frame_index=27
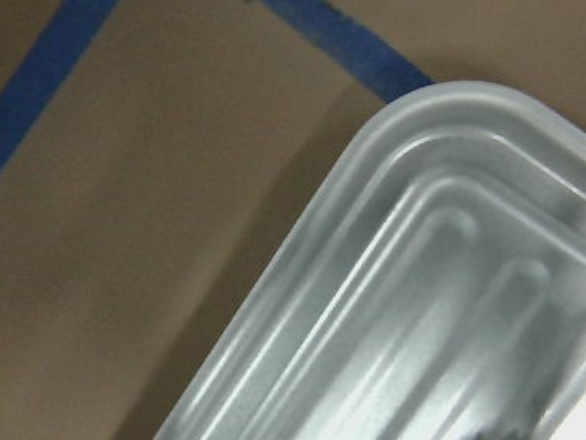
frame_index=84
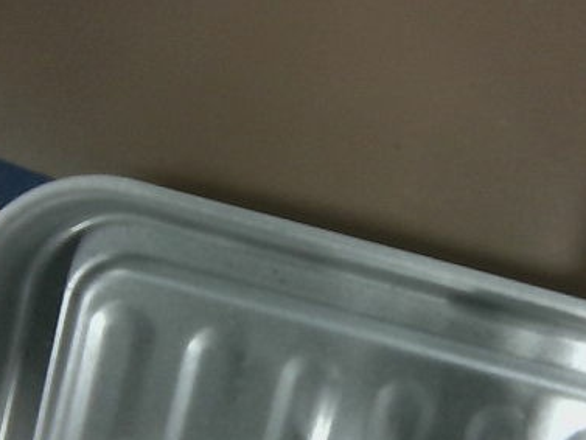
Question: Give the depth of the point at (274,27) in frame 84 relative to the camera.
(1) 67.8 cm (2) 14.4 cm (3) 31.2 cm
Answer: 2

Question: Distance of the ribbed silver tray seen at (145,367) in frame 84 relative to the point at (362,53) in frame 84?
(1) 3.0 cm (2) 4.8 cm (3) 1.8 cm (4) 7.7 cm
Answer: 4

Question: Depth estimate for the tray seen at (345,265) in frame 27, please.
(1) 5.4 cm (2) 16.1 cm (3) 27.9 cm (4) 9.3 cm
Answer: 2

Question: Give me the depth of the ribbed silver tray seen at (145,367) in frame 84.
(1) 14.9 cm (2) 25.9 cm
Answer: 1

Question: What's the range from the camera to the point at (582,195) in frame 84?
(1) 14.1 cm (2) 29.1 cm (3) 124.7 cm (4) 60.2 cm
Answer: 1

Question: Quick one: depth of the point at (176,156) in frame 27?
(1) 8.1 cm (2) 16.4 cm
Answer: 2

